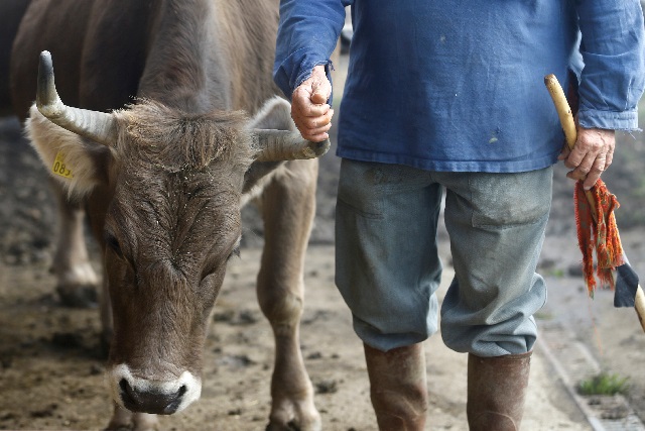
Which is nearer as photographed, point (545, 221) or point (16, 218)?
point (545, 221)

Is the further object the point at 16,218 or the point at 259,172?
the point at 16,218

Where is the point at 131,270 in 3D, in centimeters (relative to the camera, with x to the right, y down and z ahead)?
(-65, 19, 645)

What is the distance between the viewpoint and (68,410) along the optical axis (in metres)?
8.99

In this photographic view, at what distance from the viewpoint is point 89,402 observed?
920cm

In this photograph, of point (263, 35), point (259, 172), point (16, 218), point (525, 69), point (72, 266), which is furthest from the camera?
point (16, 218)

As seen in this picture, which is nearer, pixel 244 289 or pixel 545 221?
pixel 545 221

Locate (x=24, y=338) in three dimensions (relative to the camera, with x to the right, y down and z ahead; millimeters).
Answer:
(-1725, 712, 10913)

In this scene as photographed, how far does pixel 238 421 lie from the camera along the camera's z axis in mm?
8712

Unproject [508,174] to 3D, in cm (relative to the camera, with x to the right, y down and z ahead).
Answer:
(60, -13, 608)

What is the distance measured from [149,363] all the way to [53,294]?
6.34 metres

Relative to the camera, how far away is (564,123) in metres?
5.79

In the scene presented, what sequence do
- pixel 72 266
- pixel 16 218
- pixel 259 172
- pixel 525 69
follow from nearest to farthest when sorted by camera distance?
pixel 525 69, pixel 259 172, pixel 72 266, pixel 16 218

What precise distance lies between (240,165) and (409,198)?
0.66 meters

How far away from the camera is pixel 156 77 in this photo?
7.37 m

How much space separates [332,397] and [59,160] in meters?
2.69

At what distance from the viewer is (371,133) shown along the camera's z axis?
641 centimetres

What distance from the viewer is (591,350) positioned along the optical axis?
10.1 m

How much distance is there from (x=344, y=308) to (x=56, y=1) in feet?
9.87

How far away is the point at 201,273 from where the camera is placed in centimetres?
644

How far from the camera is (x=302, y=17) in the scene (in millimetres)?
6073

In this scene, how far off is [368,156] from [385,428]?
1151 millimetres

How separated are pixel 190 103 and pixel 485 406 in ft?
5.31
